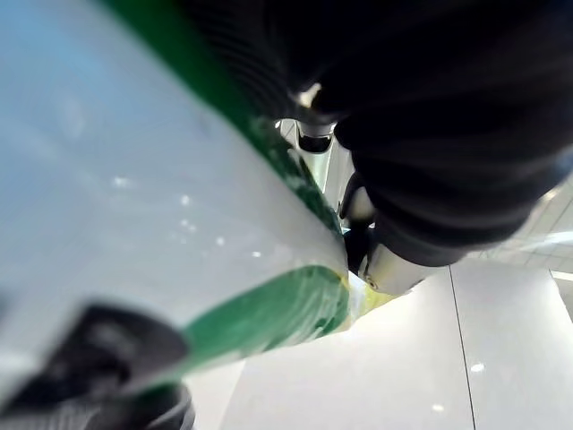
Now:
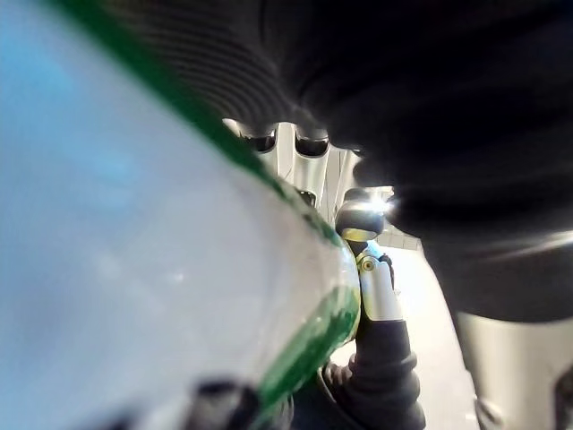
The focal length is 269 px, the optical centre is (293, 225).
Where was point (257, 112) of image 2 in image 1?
on the gripper
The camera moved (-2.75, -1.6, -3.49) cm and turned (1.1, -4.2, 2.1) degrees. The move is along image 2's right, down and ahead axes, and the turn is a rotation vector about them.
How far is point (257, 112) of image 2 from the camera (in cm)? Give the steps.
In image 1: it moves with the camera, so can't triangulate
Depth ≈ 8.8 cm
